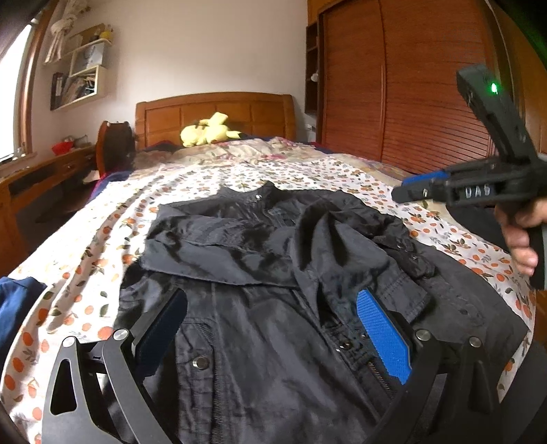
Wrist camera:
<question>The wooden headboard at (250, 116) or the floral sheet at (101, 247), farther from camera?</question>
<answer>the wooden headboard</answer>
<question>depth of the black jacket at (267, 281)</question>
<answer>0.27 m</answer>
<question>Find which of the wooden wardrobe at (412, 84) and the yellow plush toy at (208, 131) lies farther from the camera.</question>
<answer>the yellow plush toy</answer>
